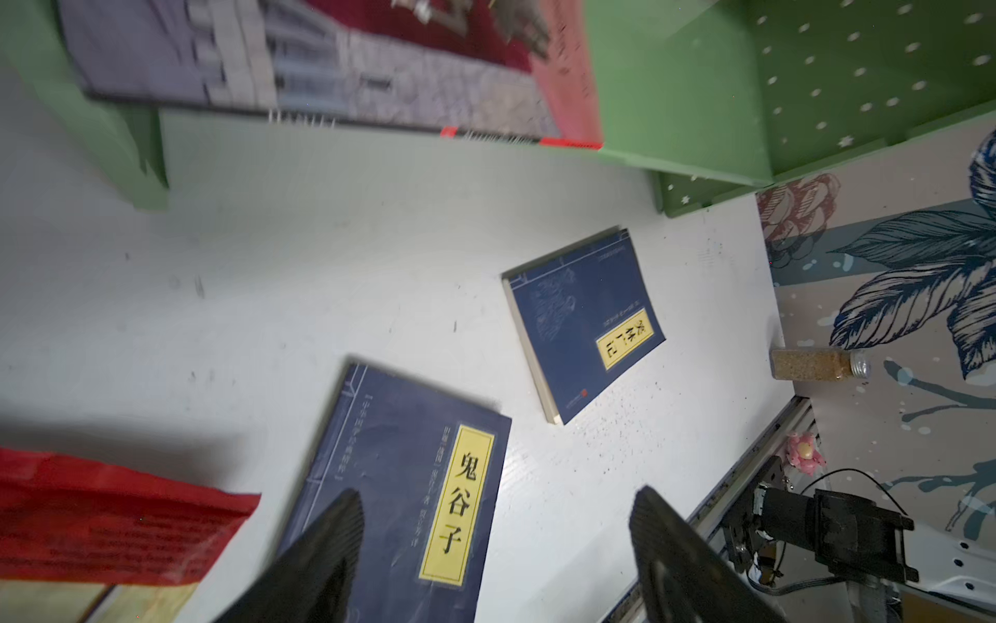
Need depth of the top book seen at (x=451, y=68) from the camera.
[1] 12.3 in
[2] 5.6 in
2
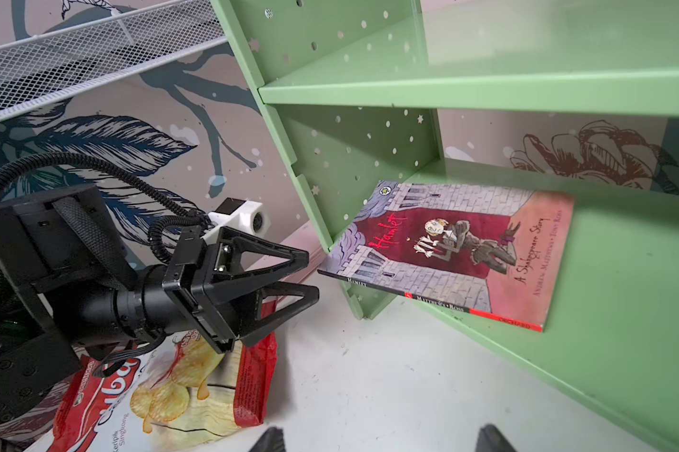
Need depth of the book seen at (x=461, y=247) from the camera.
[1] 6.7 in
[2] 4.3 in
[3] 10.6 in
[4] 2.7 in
3
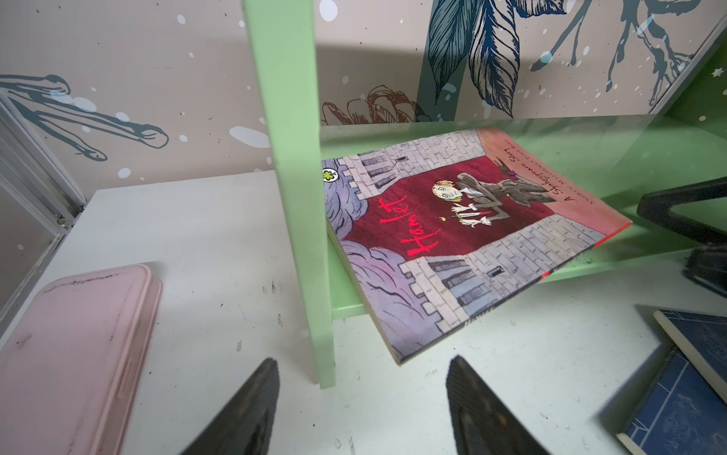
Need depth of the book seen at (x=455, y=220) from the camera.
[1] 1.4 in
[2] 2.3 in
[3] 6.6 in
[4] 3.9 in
3
